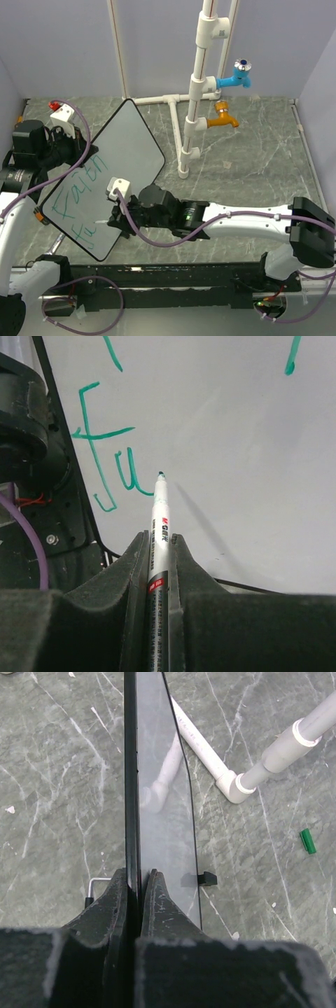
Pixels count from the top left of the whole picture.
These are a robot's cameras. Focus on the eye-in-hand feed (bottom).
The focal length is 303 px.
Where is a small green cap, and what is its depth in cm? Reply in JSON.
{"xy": [307, 840], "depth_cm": 48.5}
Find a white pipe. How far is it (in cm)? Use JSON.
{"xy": [307, 732], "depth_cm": 31.1}
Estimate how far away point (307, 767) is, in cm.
54.1
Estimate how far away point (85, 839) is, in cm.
41.8
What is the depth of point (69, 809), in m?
0.426
